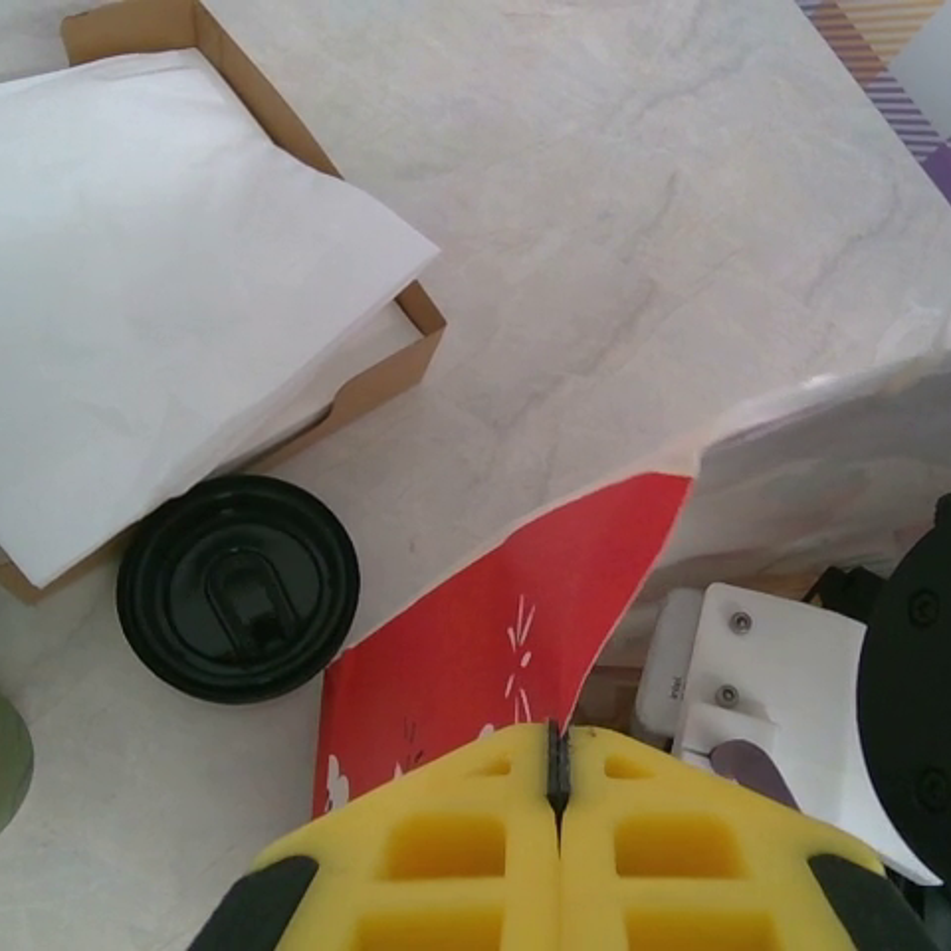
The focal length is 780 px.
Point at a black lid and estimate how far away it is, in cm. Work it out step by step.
Position in the image: (238, 575)
Edge pixels: (139, 657), (338, 524)
Size in pixels = sqrt((338 - 139)**2 + (657 - 524)**2) = 239 px
True size ~ 9.2 cm
Depth = focal length * true size / size in pixels = 780 * 9.2 / 239 = 30.0 cm
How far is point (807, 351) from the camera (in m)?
0.520
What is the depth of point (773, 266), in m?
0.536
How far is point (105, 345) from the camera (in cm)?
31.6
